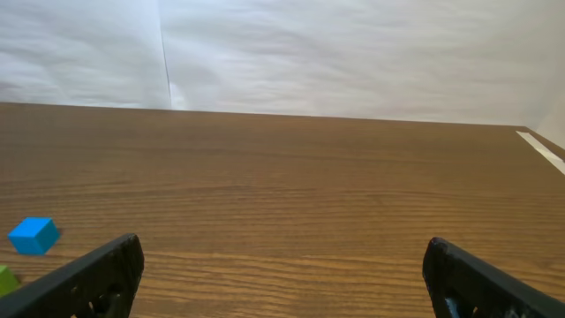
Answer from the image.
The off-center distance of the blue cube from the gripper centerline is 0.252 m to the left.
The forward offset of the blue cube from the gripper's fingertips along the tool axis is 0.142 m.
